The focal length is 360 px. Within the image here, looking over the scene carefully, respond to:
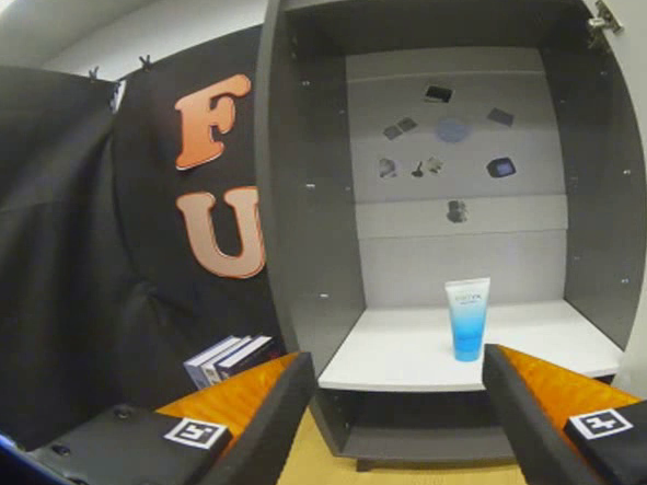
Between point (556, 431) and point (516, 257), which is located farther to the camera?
point (516, 257)

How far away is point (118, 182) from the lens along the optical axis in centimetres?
112.9

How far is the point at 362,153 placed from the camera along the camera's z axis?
2.176ft

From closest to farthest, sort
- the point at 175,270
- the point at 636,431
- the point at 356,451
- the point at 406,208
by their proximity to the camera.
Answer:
the point at 636,431, the point at 356,451, the point at 406,208, the point at 175,270

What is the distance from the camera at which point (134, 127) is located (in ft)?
3.678

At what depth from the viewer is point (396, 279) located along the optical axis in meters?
0.674

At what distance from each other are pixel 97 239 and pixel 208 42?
0.860m

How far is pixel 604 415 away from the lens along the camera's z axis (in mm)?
63

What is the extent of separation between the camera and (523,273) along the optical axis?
589 mm

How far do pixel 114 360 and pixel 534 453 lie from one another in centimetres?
135.0

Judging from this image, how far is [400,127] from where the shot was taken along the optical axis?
635 millimetres

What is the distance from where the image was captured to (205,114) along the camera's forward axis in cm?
100.9

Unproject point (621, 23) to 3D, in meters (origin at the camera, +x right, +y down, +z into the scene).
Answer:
(0.270, -0.248, 0.187)

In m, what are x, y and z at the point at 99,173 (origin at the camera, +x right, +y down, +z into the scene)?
(-0.835, -0.272, 1.101)

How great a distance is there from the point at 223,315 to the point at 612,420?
1073 mm

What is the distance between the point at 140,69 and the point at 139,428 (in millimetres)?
1528

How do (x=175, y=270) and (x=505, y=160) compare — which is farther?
(x=175, y=270)

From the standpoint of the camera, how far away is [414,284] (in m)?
0.665

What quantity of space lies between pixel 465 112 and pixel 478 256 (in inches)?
12.41

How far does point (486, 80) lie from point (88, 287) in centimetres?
134.0

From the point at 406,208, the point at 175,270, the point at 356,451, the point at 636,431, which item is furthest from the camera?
the point at 175,270

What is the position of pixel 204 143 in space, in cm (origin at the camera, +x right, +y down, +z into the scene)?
(-37.1, -33.2, 100.9)

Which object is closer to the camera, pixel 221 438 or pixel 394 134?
pixel 221 438
